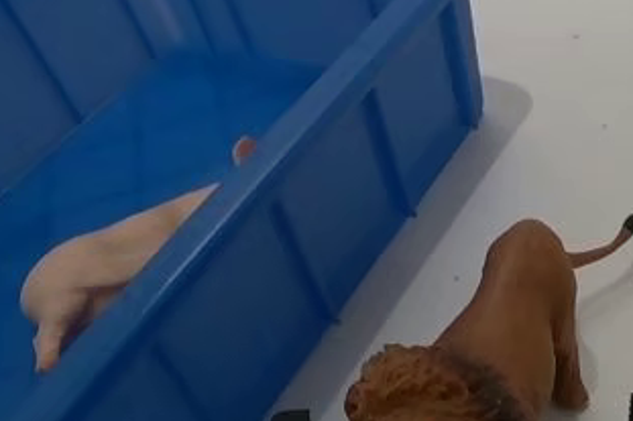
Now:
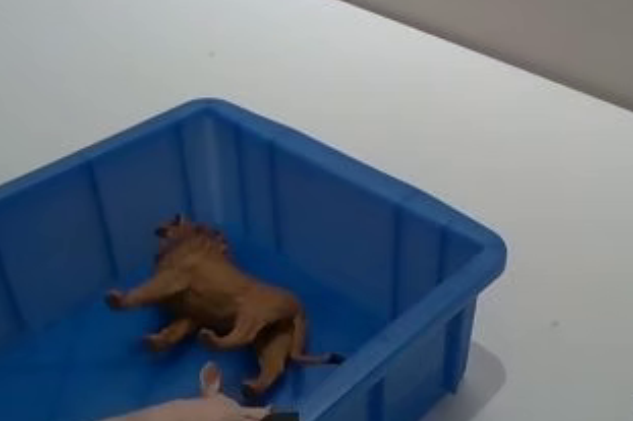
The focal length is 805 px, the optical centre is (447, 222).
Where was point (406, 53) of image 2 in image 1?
out of view
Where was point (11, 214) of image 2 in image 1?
out of view
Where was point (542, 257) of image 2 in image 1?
out of view
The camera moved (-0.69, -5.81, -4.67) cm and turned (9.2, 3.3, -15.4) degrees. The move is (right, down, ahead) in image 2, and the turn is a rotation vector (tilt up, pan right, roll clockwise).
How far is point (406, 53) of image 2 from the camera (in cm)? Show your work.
Match in image 1: out of view, so can't triangulate
Depth ≈ 60.4 cm
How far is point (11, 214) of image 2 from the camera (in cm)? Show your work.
Match in image 1: out of view, so can't triangulate
Depth ≈ 31.9 cm
